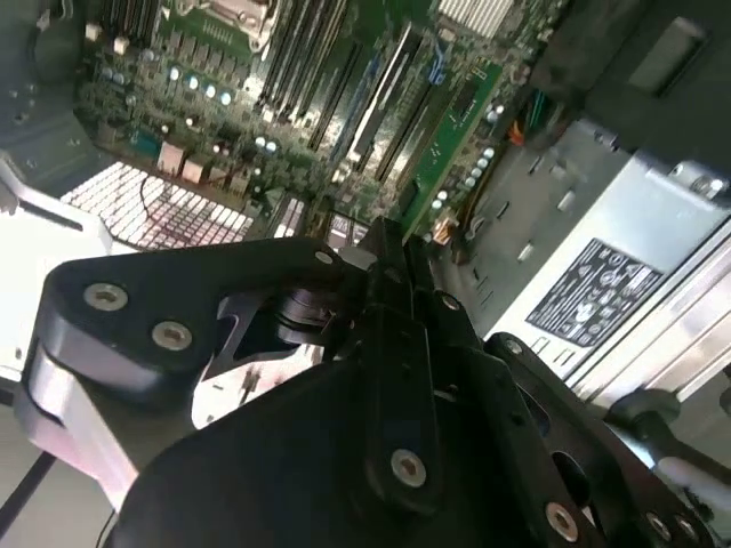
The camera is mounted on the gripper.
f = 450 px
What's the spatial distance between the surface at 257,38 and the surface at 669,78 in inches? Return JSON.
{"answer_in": 10.4}
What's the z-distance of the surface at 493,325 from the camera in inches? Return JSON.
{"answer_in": 10.9}
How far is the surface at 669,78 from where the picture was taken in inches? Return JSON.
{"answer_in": 8.4}
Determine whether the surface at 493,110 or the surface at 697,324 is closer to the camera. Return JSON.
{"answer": "surface at 493,110"}
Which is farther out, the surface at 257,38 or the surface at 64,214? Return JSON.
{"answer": "surface at 257,38"}
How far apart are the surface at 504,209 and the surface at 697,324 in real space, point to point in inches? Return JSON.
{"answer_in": 11.6}
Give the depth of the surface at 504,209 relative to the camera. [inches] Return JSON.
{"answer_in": 13.1}
